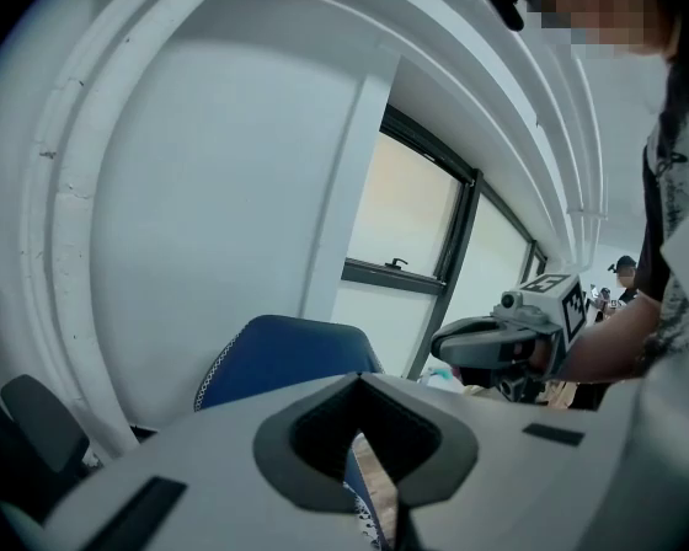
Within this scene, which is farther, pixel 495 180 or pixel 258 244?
pixel 495 180

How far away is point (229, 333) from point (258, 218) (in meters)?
0.37

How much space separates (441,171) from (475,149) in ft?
0.85

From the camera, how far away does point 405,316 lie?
1191mm

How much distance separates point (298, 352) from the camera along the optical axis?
39.2 centimetres

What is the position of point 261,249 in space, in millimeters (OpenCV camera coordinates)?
(-235, -75, 503)

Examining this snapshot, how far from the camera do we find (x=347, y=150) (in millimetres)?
491

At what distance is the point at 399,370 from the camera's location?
1330 millimetres

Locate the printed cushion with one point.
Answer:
[367,513]

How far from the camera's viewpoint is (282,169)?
1.530 ft

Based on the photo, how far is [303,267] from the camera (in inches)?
21.95

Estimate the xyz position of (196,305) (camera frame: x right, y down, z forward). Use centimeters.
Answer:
(-44.0, 8.7, 46.8)

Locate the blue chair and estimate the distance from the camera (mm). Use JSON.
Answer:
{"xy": [283, 349], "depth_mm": 383}

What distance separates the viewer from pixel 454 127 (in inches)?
29.33

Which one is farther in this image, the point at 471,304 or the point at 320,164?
the point at 471,304

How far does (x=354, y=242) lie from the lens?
3.170 feet

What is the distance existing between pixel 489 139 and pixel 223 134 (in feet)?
3.94

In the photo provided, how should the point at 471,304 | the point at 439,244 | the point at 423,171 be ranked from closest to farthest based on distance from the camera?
1. the point at 423,171
2. the point at 439,244
3. the point at 471,304

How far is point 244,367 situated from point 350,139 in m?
0.65
